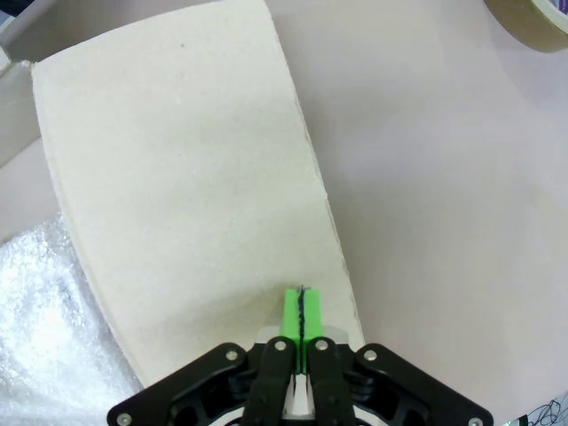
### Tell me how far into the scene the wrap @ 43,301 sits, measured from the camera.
254 mm.

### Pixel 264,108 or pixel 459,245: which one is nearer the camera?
Pixel 264,108.

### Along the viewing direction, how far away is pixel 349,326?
157 mm.

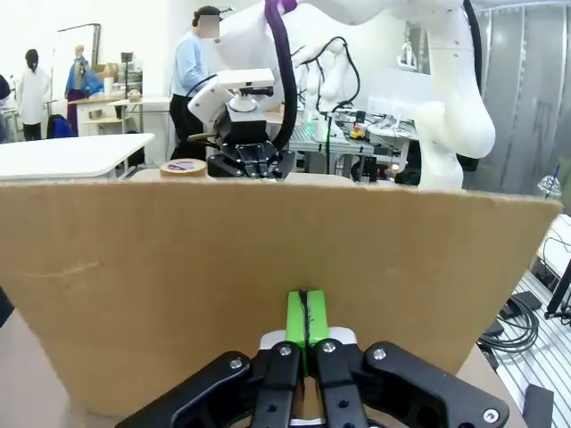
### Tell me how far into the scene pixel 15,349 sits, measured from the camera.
255 mm.

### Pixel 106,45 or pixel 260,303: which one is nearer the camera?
Pixel 260,303.

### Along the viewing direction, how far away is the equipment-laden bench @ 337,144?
2130 mm.

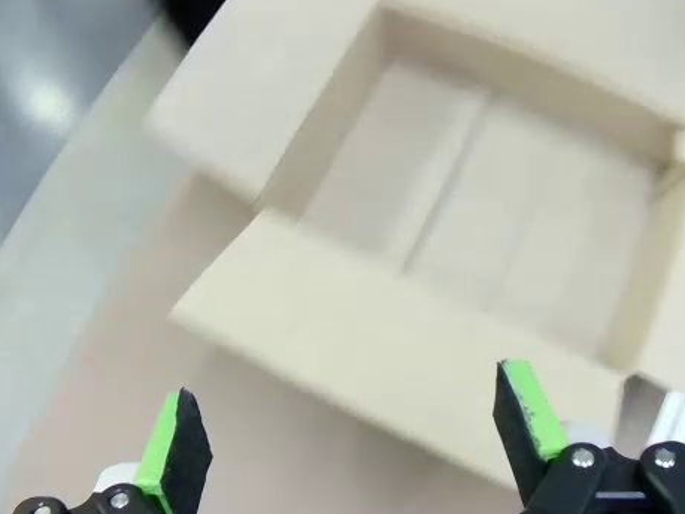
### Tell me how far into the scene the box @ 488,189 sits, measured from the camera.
574 mm.

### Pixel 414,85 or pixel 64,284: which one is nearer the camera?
Pixel 414,85.

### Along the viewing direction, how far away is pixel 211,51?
460 mm.

